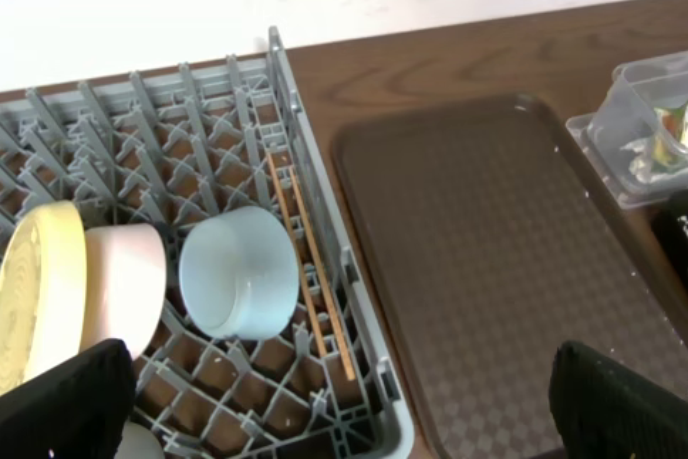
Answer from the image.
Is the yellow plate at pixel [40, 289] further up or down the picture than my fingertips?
up

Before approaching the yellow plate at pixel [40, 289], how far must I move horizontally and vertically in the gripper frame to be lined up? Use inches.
7.6in to the left, 4.3in down

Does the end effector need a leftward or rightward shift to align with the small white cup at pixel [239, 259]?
left

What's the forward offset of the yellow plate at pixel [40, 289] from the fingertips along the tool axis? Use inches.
approx. 6.8in

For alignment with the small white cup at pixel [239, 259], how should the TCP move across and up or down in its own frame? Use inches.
3.0in to the left, 5.0in down

